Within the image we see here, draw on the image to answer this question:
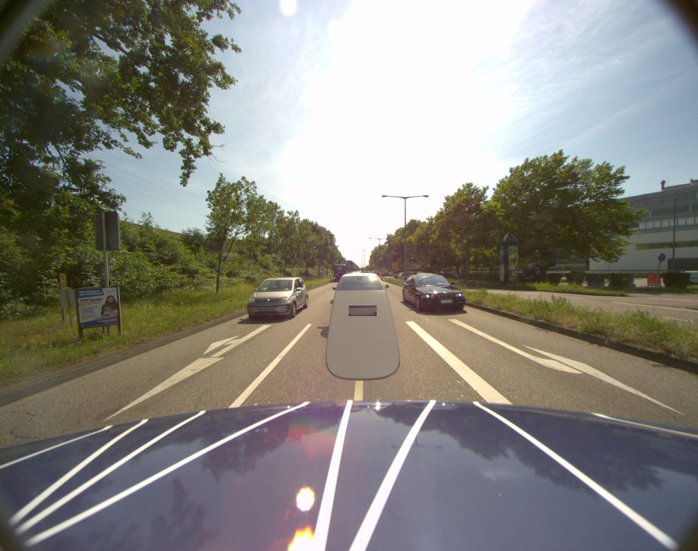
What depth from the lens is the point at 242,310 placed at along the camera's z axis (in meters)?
10.6

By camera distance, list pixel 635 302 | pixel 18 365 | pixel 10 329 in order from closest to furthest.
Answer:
pixel 18 365
pixel 10 329
pixel 635 302

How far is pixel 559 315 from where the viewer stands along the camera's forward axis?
686 centimetres

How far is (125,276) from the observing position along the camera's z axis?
39.1ft

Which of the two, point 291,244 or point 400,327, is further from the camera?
point 291,244

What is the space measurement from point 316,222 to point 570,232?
3439cm

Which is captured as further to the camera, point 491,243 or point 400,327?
point 491,243

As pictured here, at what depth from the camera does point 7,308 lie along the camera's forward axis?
809 centimetres

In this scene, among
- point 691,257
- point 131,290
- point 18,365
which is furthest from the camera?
point 691,257

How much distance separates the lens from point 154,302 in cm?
1196

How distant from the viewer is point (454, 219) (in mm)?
29790

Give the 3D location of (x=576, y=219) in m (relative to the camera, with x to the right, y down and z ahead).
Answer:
(23.55, -6.10, 25.54)

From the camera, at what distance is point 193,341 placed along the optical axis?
6.56 metres

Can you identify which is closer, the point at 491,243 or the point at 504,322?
the point at 504,322

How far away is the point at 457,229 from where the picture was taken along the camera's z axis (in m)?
34.4

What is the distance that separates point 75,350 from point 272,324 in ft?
14.8

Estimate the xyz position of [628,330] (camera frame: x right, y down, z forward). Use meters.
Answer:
(5.53, 1.04, 4.87)

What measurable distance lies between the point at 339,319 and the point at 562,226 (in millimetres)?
32682

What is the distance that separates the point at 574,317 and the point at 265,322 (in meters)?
9.05

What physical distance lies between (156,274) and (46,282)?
657cm

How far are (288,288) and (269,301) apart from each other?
5.70 feet

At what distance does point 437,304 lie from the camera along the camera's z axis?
925 cm

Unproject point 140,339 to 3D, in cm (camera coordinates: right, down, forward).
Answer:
(-504, 148, 589)
